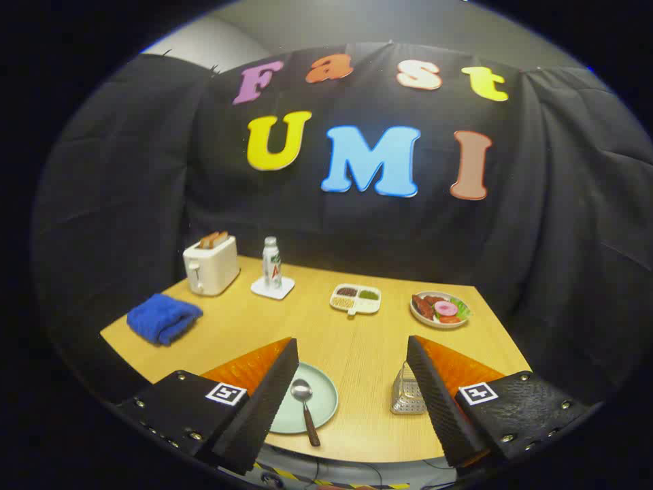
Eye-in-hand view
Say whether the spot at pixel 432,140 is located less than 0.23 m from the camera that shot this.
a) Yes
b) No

b)

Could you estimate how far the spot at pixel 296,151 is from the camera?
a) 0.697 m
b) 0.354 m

a)

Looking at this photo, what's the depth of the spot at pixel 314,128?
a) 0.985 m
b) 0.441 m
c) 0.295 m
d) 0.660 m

d)

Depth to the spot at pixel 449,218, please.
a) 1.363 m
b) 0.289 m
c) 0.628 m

c)

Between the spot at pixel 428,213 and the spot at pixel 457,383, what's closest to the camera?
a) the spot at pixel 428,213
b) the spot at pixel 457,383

b)

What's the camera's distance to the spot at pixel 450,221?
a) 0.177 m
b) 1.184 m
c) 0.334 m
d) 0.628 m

d)

